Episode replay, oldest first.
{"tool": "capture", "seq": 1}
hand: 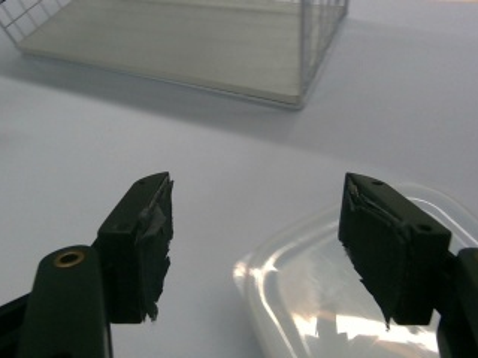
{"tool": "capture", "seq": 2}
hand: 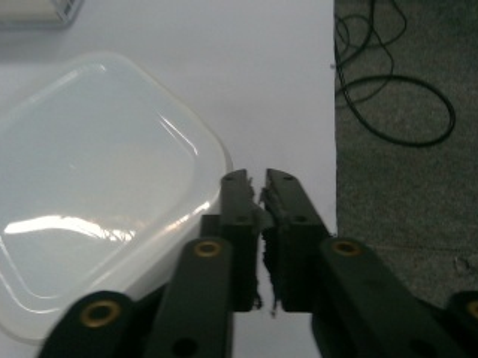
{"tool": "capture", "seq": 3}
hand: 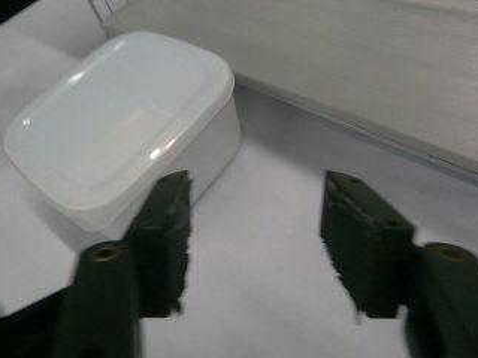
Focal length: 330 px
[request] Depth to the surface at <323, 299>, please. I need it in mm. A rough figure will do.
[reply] 174 millimeters.
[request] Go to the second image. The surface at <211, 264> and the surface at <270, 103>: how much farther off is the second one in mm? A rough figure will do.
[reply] 164 millimeters.
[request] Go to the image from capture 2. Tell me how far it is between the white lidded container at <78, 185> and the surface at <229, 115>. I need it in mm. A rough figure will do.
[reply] 110 millimeters.
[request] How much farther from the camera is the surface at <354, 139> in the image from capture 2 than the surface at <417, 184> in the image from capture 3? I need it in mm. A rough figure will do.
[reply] 902 millimeters.
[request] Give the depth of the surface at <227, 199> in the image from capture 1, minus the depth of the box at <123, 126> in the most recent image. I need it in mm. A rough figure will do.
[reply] 77 millimeters.
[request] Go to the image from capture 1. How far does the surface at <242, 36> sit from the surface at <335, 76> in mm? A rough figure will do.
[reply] 112 millimeters.
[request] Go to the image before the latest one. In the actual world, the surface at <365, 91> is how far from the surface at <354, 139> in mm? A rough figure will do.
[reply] 207 millimeters.
